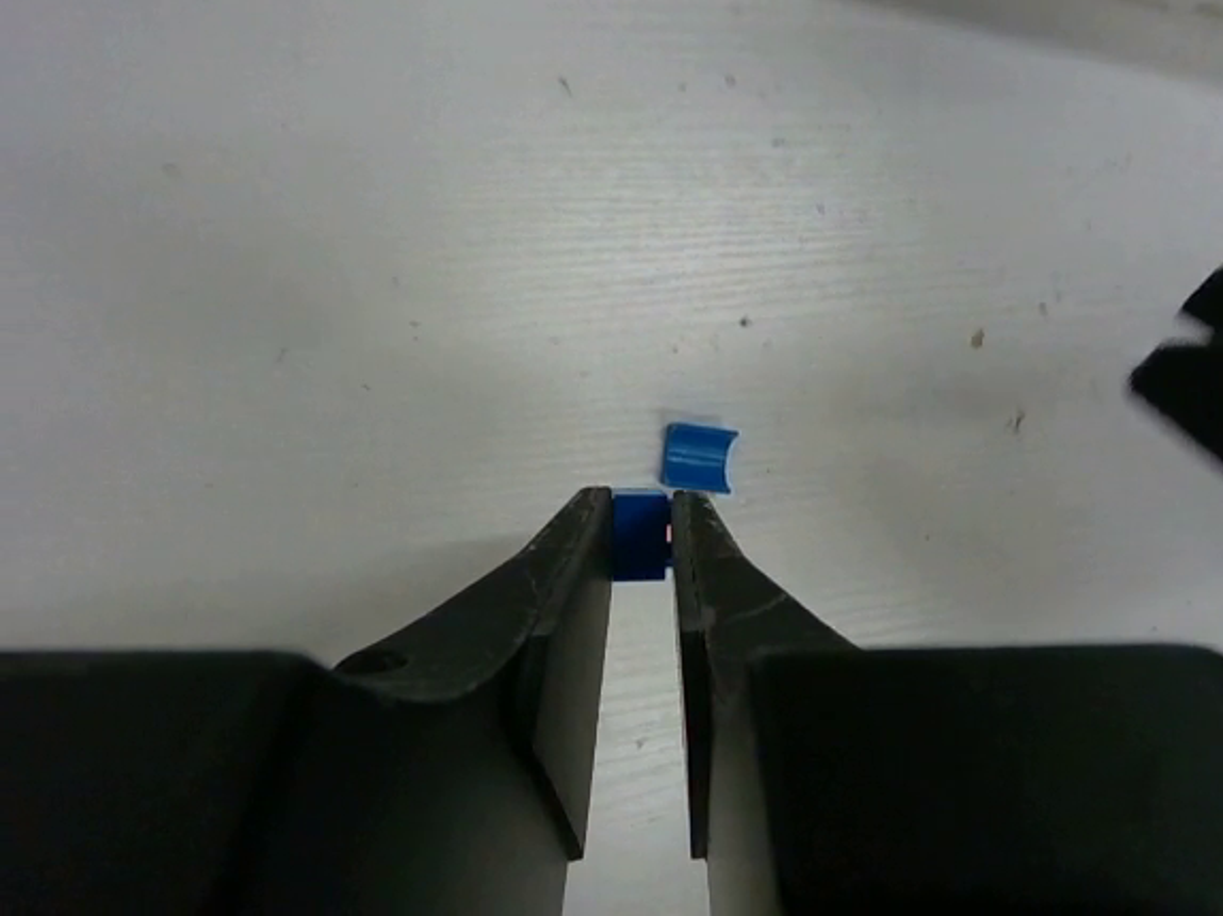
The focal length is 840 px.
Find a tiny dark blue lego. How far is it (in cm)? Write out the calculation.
Position in the image: (642, 535)
Endpoints: (641, 493), (641, 580)
Size in the image = 580 - 493 = 87 px
True size ≈ 1.5 cm
Distance from the camera = focal length · true size / size in the image = 840 · 1.5 / 87 = 14.5 cm
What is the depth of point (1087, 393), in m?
0.247
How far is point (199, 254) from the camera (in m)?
0.179
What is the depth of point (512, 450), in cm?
19.8
